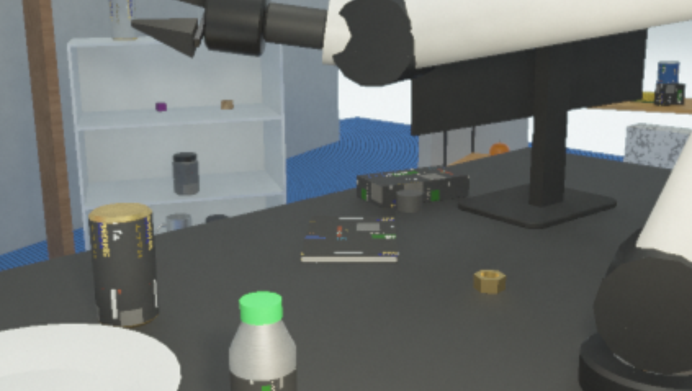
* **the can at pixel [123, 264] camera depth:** 0.781 meters.
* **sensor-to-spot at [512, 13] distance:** 0.689 meters.
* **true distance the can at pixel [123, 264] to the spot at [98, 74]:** 1.441 meters.
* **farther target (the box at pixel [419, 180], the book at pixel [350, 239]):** The box.
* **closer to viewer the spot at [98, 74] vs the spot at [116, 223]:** The spot at [116, 223].
